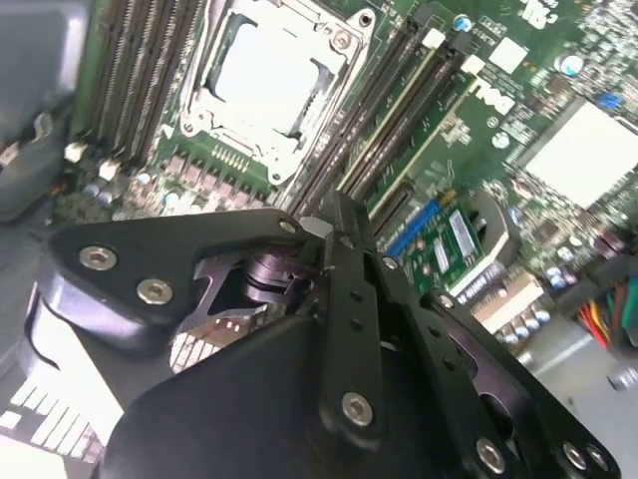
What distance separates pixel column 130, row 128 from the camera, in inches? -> Approximately 8.7 in.
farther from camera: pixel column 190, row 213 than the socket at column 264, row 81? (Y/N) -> Y
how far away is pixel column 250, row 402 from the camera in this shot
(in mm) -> The camera is 66 mm from pixel column 250, row 402.
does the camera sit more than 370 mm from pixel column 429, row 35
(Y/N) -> N
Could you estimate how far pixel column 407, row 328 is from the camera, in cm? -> The depth is 9.9 cm.
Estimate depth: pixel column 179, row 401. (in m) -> Estimated at 0.062 m.
